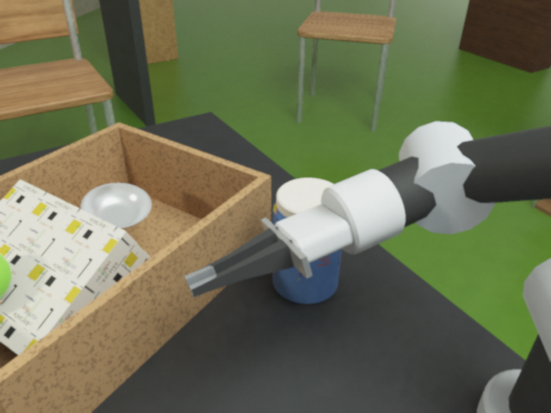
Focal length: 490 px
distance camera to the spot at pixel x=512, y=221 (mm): 1839
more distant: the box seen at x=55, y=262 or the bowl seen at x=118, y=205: bowl
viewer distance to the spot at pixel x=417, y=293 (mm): 657
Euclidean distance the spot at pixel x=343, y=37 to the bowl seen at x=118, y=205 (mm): 1810
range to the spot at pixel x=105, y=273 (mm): 542
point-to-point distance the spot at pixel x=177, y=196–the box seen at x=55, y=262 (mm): 272
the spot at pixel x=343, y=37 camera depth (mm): 2235
